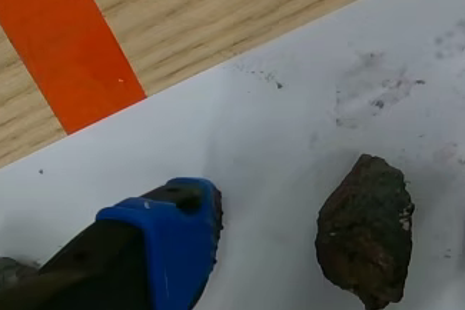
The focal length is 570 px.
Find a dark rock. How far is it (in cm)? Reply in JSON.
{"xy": [362, 242], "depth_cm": 10.3}
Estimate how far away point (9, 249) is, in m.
0.131
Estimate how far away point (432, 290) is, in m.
0.127
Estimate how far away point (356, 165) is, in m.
0.115
